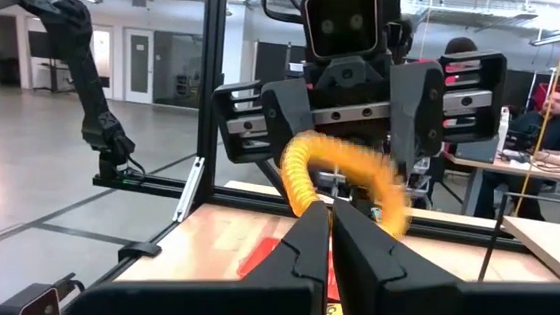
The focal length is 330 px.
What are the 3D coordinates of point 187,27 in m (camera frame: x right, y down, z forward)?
(-1.344, -1.898, 4.781)

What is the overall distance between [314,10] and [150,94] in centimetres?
526.6

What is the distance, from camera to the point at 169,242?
1.886 feet

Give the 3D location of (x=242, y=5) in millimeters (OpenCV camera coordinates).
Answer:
(-510, -2090, 4468)

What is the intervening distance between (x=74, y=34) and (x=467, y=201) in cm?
260.6

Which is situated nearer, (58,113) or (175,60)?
(175,60)

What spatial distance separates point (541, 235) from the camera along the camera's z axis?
0.374m

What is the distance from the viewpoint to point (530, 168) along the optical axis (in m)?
1.987

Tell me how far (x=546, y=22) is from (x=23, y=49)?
7496mm

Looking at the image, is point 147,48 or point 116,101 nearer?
point 147,48

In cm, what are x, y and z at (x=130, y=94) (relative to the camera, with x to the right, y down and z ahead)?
(-231.5, -97.8, 512.2)

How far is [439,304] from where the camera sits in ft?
0.126

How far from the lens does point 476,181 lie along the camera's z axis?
7.541 feet

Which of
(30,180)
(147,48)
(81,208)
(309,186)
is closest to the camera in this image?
(309,186)

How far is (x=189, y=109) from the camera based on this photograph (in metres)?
5.225

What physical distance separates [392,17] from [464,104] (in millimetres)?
82

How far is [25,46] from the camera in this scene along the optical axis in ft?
16.739

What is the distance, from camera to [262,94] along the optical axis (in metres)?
0.204

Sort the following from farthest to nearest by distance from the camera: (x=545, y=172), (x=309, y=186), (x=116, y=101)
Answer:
(x=116, y=101)
(x=545, y=172)
(x=309, y=186)

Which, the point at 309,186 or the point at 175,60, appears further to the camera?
the point at 175,60

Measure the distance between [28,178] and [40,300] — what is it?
10.970ft

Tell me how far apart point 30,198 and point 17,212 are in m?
0.263

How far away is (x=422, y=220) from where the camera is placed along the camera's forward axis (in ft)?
2.408
